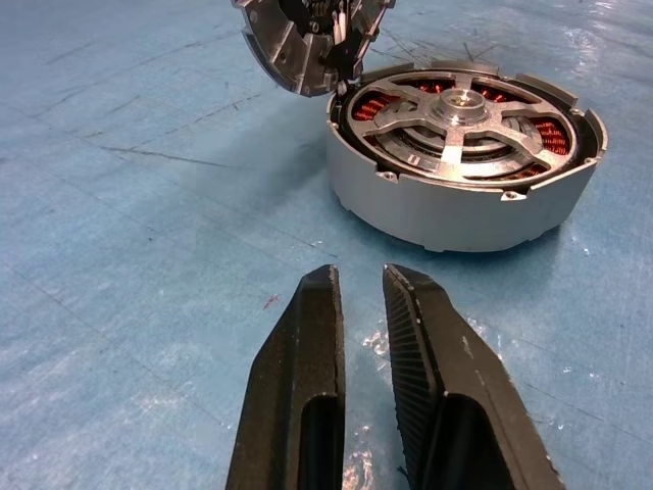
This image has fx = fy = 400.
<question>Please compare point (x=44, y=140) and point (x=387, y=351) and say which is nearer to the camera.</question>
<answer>Point (x=387, y=351)</answer>
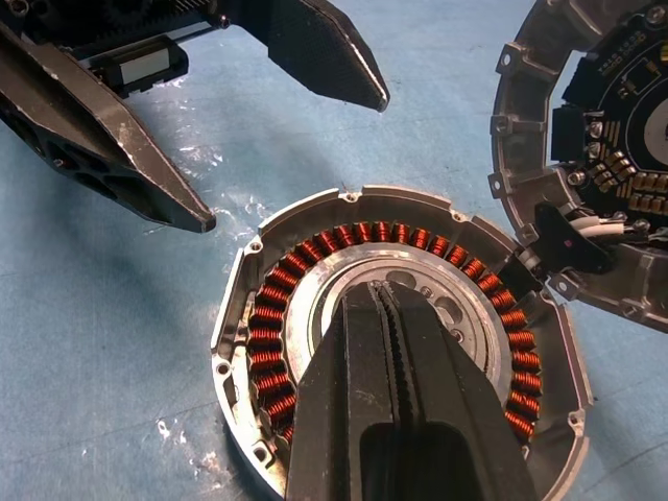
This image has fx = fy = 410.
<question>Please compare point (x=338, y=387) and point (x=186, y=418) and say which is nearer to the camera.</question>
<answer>Point (x=338, y=387)</answer>
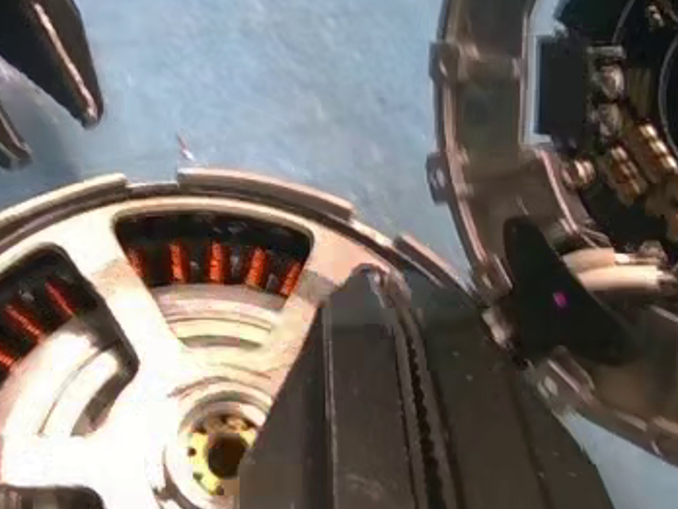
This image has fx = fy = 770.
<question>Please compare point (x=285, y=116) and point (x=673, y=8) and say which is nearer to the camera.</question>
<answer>Point (x=673, y=8)</answer>
